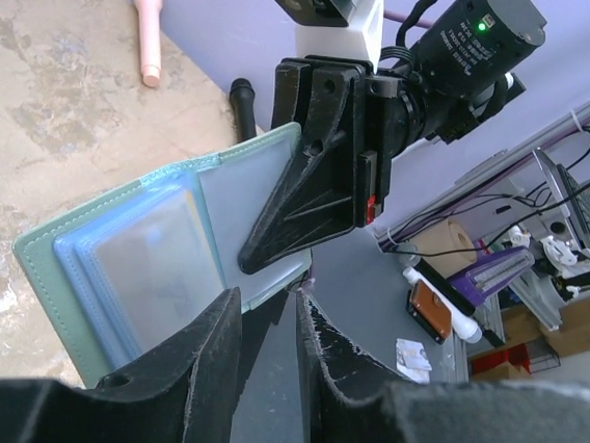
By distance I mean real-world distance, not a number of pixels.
| dist point 280,213 to point 532,293 | 1450 millimeters. |
| depth at point 262,116 | 826 millimeters. |
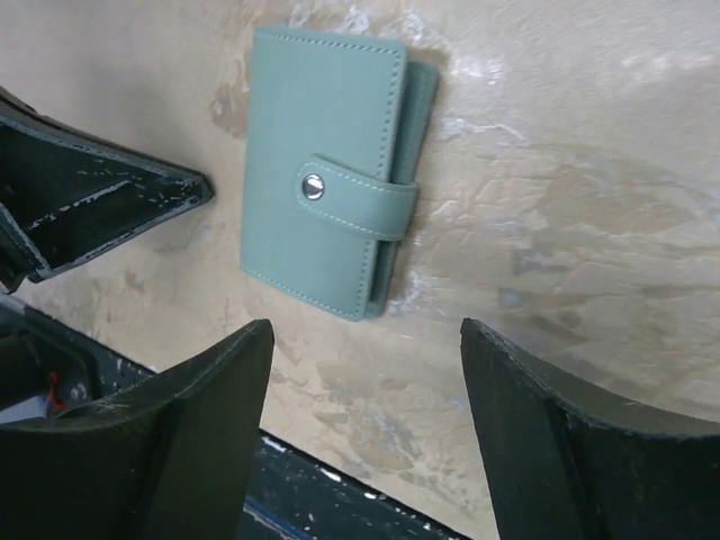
| dist point 119,236 to point 439,405 | 167 millimeters. |
| depth at point 288,516 | 278 millimeters. |
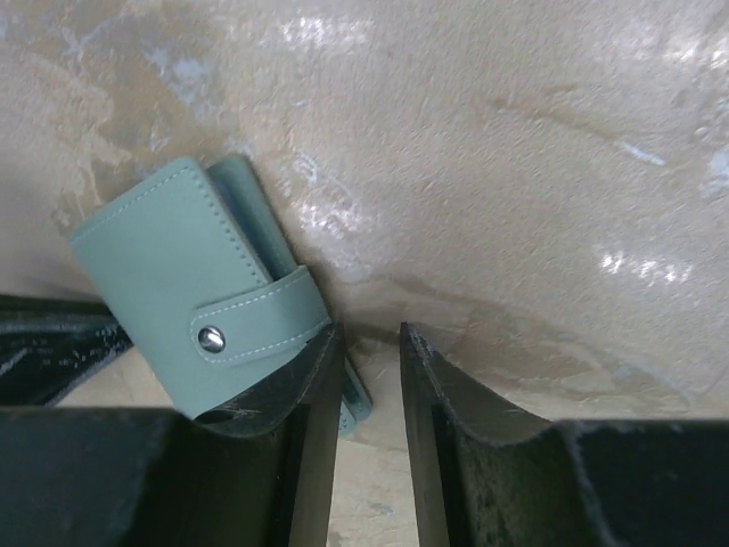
| dist point 0,258 to point 55,27 | 108 millimeters. |
| depth at point 476,138 | 120 millimeters. |
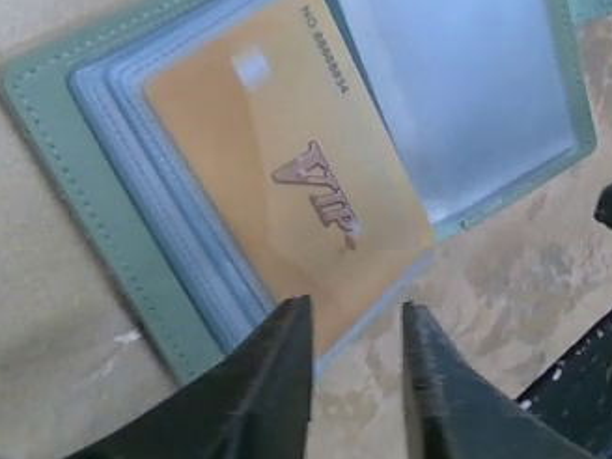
| dist point 191,254 to point 215,308 | 15 millimeters. |
| depth at point 430,144 | 212 millimeters. |
